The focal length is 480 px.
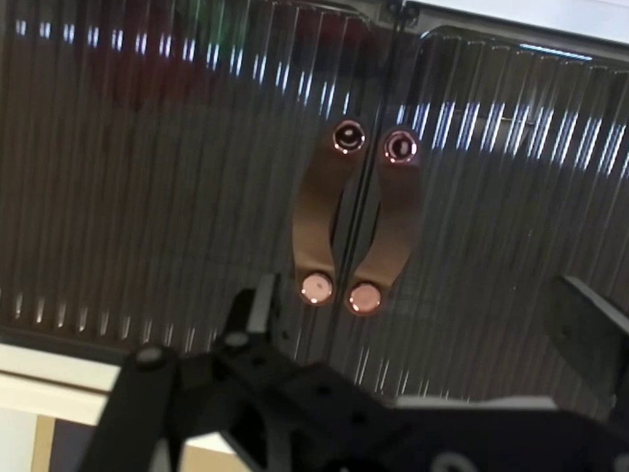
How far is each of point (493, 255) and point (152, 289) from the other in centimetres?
17.5

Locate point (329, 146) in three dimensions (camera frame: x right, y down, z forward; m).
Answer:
(0.007, -0.042, 0.225)

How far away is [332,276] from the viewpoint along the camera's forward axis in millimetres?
235

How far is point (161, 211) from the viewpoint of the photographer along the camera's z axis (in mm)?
244

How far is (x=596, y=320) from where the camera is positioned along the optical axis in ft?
0.432

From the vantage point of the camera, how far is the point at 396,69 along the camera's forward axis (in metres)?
0.223

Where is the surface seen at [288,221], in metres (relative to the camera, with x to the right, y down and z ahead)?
(-0.013, -0.007, 0.240)

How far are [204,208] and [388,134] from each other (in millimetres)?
98

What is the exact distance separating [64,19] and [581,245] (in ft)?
0.890

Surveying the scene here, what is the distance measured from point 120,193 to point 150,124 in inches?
1.48

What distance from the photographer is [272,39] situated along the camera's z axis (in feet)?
0.735

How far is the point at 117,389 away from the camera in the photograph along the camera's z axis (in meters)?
0.098

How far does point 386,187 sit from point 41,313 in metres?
0.192

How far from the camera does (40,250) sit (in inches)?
9.88

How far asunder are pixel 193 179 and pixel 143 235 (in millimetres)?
39

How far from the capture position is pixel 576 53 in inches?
8.48

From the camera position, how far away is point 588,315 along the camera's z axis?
0.446ft

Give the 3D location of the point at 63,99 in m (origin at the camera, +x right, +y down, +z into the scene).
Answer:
(-0.122, -0.067, 0.237)
